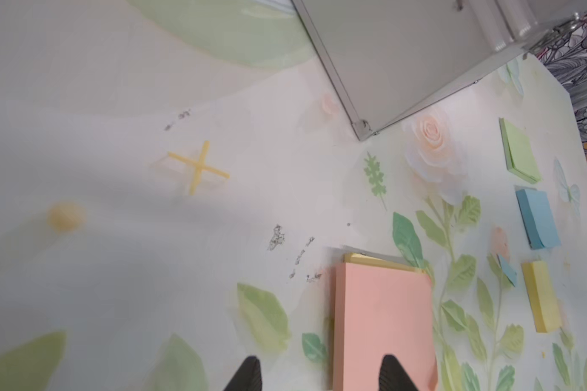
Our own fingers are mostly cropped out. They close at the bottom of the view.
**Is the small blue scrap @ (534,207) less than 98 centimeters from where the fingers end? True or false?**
True.

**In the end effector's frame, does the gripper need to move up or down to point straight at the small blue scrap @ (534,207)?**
Down.

